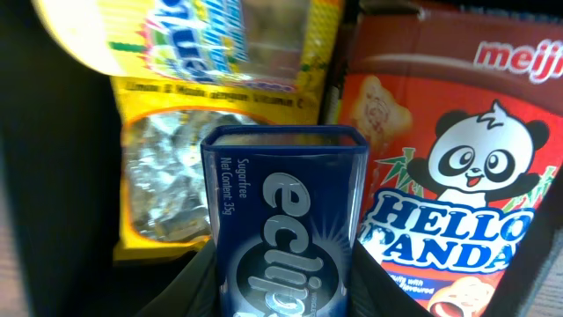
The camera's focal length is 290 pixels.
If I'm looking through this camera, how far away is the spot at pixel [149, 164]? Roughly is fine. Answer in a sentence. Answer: The camera is separated from the spot at pixel [149, 164] by 5 inches.
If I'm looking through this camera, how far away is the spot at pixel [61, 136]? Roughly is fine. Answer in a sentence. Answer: The camera is separated from the spot at pixel [61, 136] by 5 inches.
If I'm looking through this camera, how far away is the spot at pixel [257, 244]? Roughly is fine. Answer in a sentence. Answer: The camera is separated from the spot at pixel [257, 244] by 3 inches.
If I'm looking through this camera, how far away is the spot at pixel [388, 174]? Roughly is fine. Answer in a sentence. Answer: The camera is separated from the spot at pixel [388, 174] by 4 inches.
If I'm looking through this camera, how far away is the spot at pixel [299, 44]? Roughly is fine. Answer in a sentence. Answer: The camera is separated from the spot at pixel [299, 44] by 4 inches.
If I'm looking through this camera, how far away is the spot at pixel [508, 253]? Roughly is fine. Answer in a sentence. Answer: The camera is separated from the spot at pixel [508, 253] by 4 inches.
